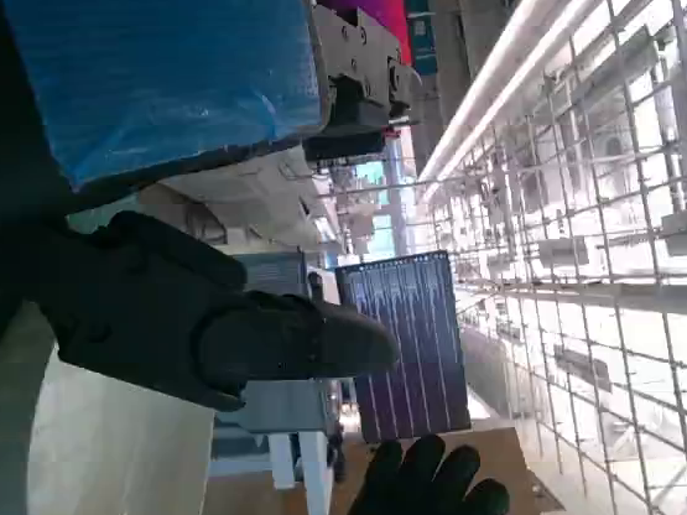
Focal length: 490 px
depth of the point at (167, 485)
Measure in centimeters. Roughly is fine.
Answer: 41cm
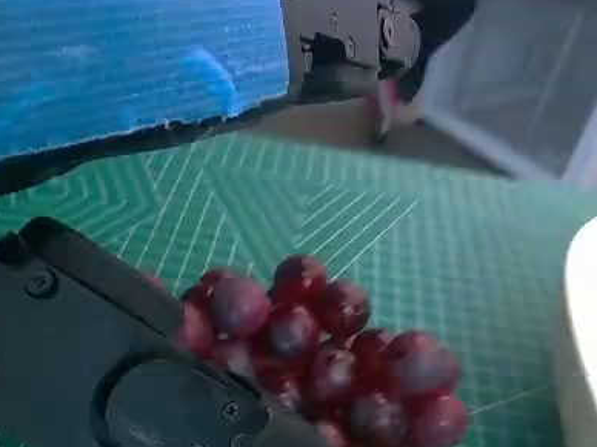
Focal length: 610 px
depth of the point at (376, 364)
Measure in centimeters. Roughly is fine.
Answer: 17cm
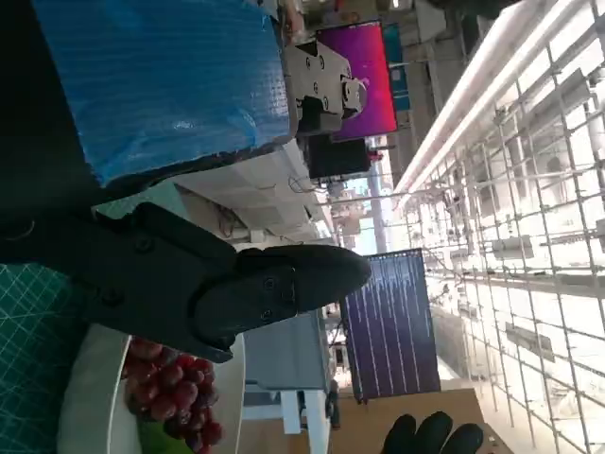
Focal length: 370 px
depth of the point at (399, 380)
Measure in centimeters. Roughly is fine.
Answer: 170cm
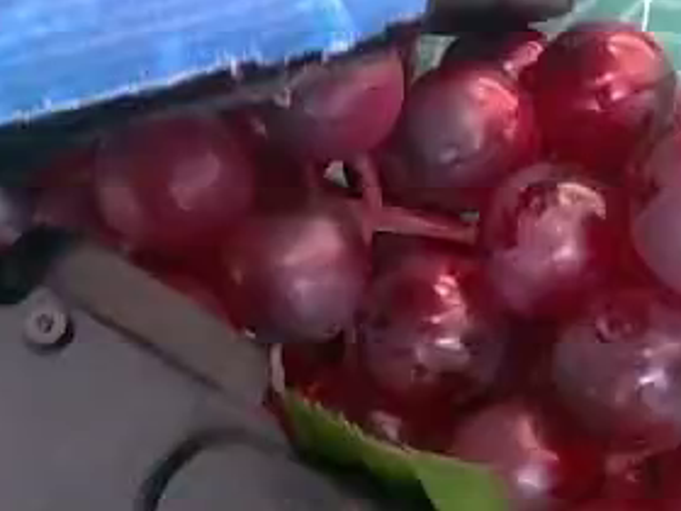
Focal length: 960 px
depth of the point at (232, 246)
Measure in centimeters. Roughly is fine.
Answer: 11cm
